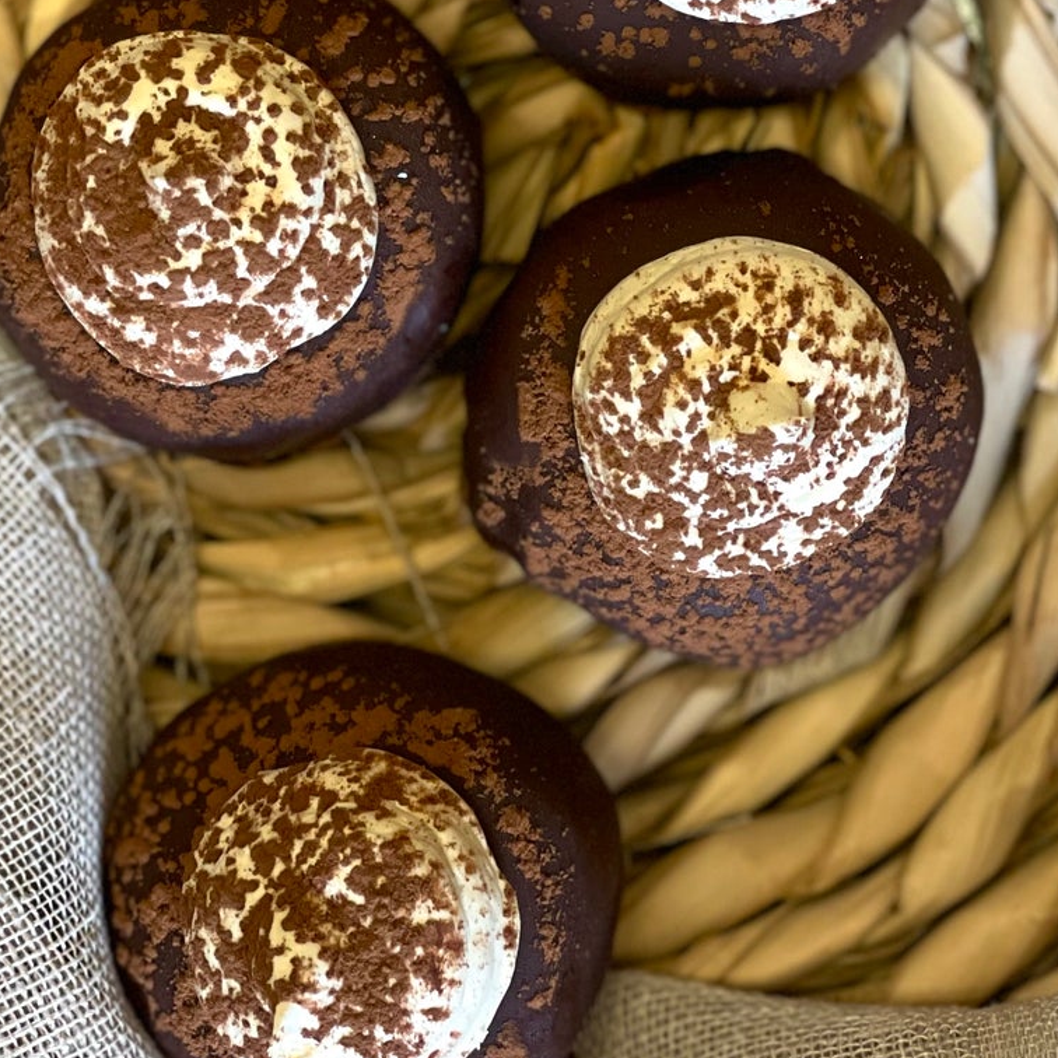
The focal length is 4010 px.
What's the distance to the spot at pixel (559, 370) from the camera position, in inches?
21.6 inches

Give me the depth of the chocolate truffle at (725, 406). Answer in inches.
20.9 inches

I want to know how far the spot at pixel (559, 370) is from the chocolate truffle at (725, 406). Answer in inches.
1.1 inches

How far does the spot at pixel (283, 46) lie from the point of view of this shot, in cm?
55.2 centimeters

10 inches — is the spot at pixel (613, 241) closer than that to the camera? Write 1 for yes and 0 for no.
0

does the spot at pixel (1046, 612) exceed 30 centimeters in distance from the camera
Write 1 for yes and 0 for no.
1

